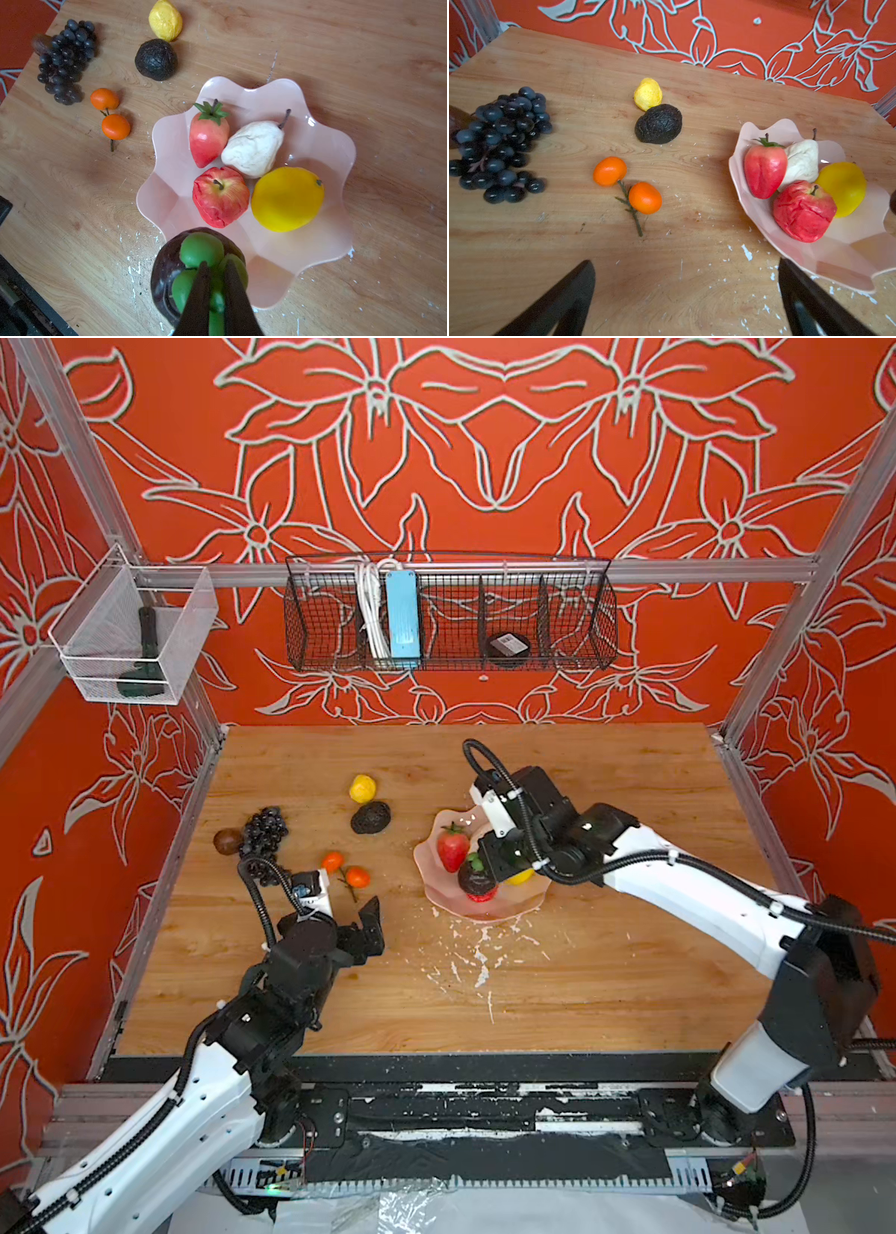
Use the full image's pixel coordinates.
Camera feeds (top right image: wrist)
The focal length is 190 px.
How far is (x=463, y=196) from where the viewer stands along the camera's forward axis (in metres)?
0.24

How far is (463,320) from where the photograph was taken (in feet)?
0.59

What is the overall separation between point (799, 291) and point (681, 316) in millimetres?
167

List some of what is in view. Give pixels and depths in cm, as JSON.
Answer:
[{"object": "table", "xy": [717, 87], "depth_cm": 48.4}]

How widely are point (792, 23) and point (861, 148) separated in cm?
35.0

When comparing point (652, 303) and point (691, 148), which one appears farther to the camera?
point (691, 148)

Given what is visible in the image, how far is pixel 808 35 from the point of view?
47.2 cm

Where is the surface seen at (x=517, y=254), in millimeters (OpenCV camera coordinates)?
(-163, 85, 213)

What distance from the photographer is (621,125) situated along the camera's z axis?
34.7 cm

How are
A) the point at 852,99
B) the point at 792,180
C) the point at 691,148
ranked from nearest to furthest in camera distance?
the point at 792,180 < the point at 691,148 < the point at 852,99

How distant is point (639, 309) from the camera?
7.96 inches

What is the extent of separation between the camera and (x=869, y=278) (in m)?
0.20

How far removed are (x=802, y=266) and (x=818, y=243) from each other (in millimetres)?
87

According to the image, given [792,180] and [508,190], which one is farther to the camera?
[792,180]

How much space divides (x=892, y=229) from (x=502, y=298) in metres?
0.57

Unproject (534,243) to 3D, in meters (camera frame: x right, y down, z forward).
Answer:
(-0.151, 0.077, 0.222)

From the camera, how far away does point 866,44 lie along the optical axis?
1.598 feet

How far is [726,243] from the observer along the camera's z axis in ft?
0.84
